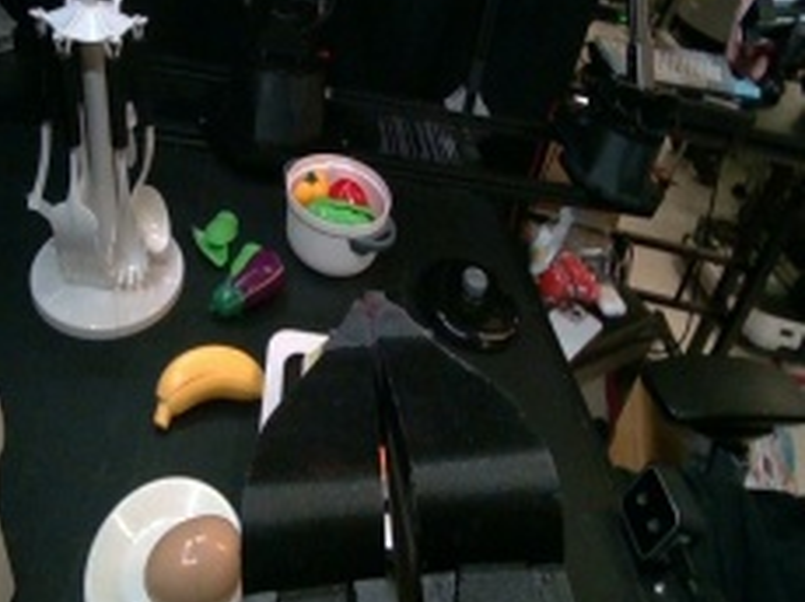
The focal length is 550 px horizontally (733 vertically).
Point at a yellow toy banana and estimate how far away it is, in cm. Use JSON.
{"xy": [204, 372], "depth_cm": 43.2}
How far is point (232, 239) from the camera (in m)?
0.585
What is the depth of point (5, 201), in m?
0.566
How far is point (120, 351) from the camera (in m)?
0.470
